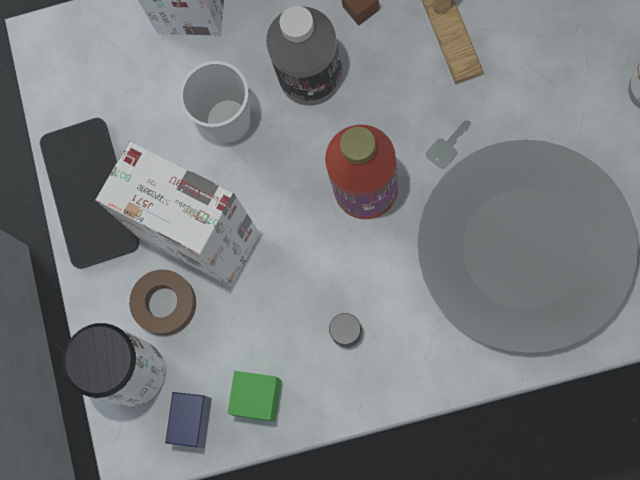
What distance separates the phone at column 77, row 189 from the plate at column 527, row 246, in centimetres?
45.3
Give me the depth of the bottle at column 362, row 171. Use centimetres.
98.2
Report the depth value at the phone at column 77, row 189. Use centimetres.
112.7
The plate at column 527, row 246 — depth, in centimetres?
107.9
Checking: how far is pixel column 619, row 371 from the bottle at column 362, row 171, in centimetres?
106.5
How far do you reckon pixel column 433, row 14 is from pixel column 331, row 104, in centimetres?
13.8
